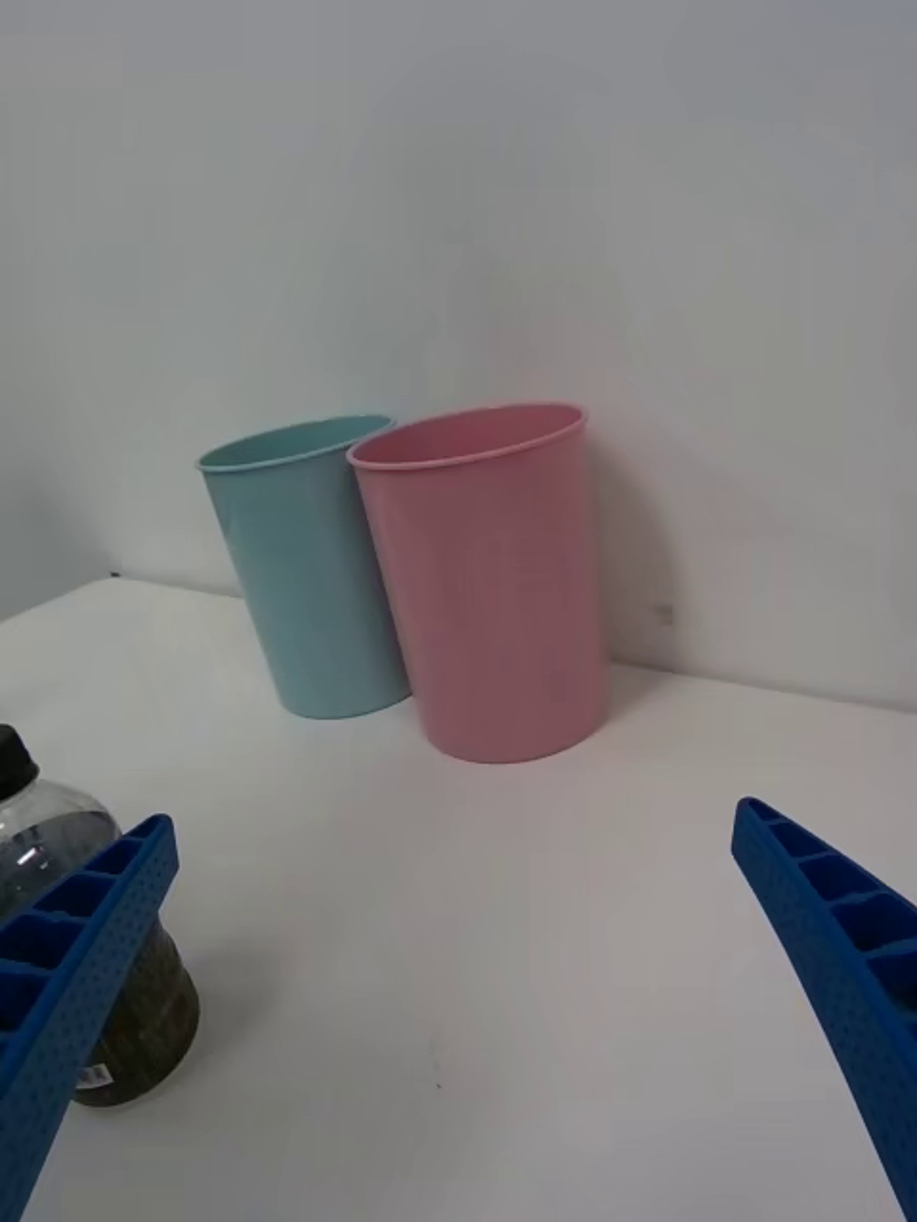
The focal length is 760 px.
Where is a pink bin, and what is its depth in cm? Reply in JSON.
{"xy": [486, 548], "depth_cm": 46.9}
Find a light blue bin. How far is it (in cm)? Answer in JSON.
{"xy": [295, 524], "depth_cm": 56.0}
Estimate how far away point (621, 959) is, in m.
0.374
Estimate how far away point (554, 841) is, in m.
0.460
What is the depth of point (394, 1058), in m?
0.346
